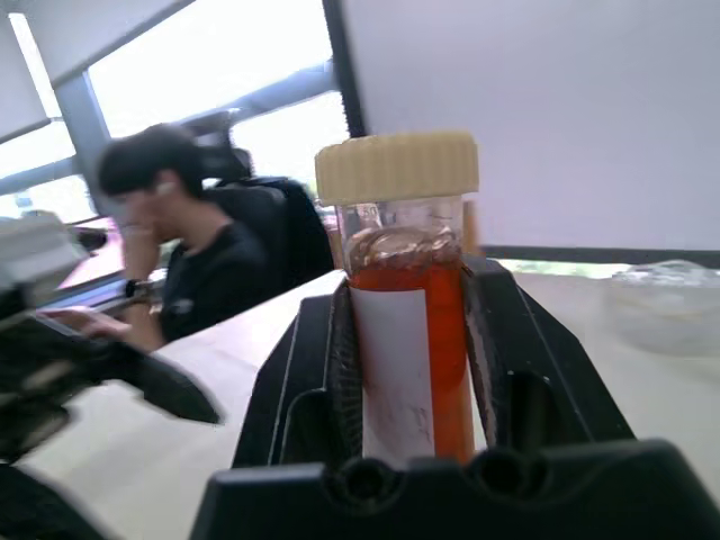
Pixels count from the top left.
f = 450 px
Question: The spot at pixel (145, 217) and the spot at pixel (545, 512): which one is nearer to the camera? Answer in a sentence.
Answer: The spot at pixel (545, 512) sits closer.

